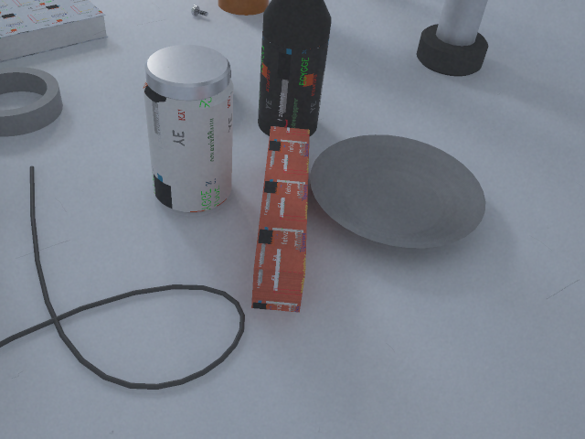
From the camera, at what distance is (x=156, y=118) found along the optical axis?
0.46 m

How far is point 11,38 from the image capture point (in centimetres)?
68.3

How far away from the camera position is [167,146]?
471 millimetres

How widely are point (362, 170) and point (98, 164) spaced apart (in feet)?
0.86

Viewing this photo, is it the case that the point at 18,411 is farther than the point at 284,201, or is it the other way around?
the point at 284,201

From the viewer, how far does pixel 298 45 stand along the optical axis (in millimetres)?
545

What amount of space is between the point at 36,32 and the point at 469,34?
536mm

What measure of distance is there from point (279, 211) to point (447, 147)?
0.844ft

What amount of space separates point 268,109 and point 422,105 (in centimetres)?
20.4

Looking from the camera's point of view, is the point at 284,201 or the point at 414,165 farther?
the point at 414,165

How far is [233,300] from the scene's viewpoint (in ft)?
1.48

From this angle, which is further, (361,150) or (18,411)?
(361,150)

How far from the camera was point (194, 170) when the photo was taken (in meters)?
0.48

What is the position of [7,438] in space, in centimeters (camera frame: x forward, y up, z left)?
(36.0, -13.8, 17.9)

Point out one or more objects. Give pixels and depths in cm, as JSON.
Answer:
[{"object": "jar", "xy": [189, 126], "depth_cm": 45.5}, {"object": "box", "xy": [282, 222], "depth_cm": 45.7}]

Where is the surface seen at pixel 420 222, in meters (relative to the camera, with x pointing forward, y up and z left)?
(0.536, -0.003, -0.117)

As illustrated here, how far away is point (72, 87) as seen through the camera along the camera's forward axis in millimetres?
662

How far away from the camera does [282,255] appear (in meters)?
0.43
